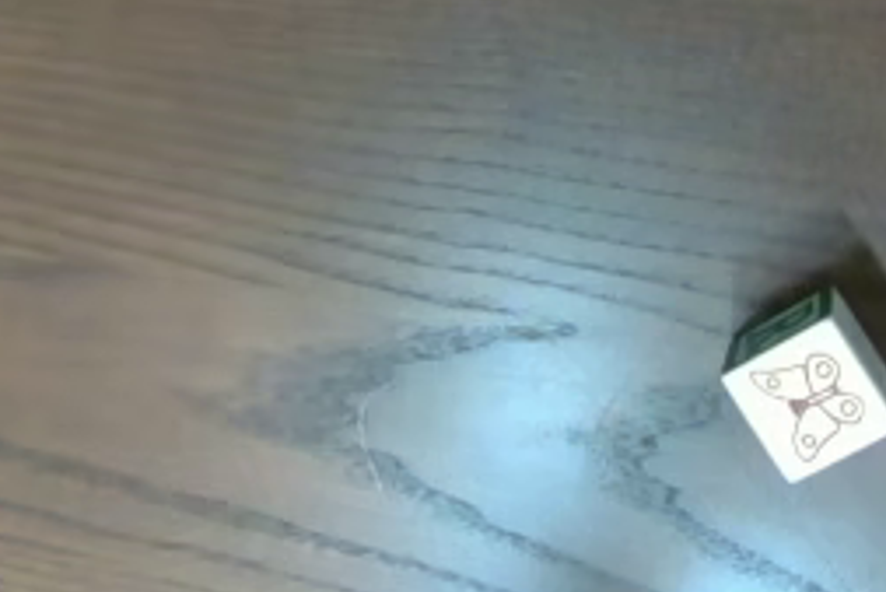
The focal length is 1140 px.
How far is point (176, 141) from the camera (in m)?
0.321
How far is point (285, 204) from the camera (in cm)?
31.7
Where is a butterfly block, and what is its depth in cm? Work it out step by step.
Location: (807, 376)
Opposite edges: (750, 426), (870, 347)
Apparent size = √((870 − 750)² + (426 − 347)²) = 144 px
Real size ≈ 3.3 cm
Depth = focal length × real size / apparent size = 1140 × 3.3 / 144 = 26.1 cm
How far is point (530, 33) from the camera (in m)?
0.290
